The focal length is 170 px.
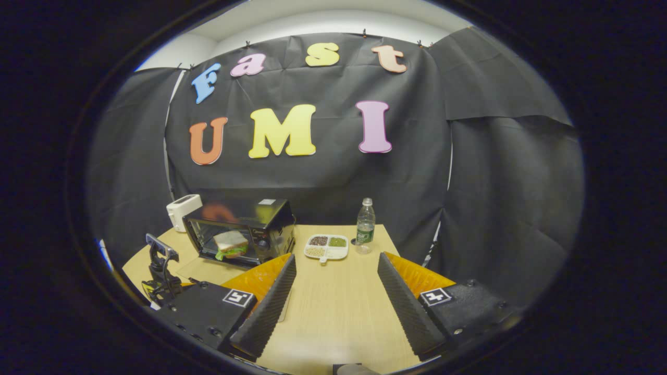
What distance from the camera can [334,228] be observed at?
0.736 metres

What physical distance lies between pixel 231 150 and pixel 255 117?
0.773 feet

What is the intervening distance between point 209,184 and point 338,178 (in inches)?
29.54

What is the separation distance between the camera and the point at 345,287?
1.294 ft

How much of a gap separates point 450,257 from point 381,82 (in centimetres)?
112.4

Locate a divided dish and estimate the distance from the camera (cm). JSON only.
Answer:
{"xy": [326, 246], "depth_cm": 58.8}

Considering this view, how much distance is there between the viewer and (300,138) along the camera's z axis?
747 millimetres

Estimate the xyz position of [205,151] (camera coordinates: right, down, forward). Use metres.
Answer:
(-0.752, -0.259, 0.726)

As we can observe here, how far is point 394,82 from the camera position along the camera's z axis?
641 millimetres

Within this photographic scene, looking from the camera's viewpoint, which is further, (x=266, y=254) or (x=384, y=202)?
(x=384, y=202)

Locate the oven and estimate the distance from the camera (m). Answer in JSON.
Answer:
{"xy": [260, 219], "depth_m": 0.424}

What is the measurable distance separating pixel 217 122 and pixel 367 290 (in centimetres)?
110.7

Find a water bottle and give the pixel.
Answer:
[365, 226]

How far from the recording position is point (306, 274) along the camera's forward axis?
0.448 metres

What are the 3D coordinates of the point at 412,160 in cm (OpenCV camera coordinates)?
(38.6, -17.4, 75.3)

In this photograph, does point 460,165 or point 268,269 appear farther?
point 460,165

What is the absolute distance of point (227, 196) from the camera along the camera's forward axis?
0.794 m

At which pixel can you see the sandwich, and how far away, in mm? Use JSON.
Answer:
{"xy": [230, 244], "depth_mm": 445}

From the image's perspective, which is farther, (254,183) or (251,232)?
(254,183)

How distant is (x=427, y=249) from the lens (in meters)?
0.898

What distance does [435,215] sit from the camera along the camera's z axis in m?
0.826
